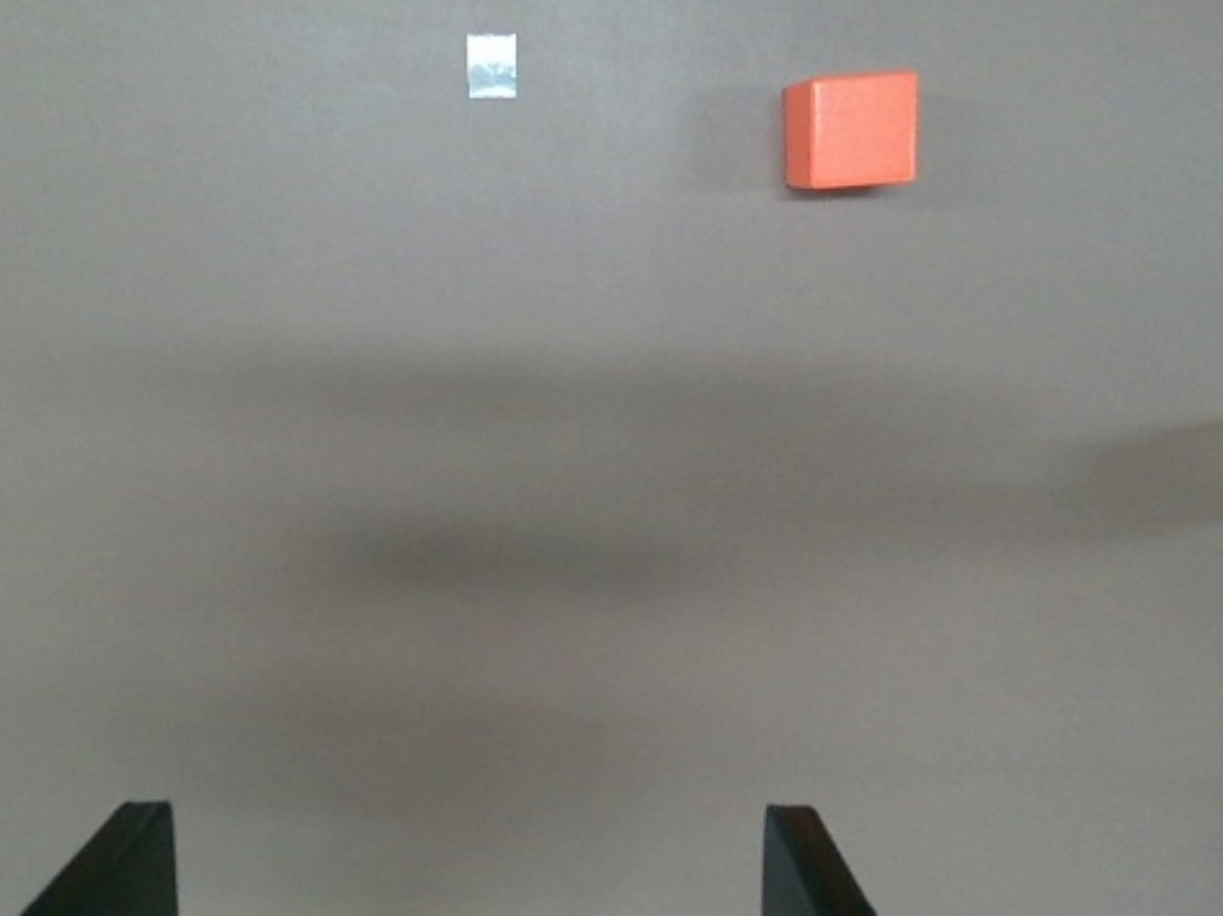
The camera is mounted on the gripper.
Q: Quick one: is the orange-red cube under 40 mm wide?
A: no
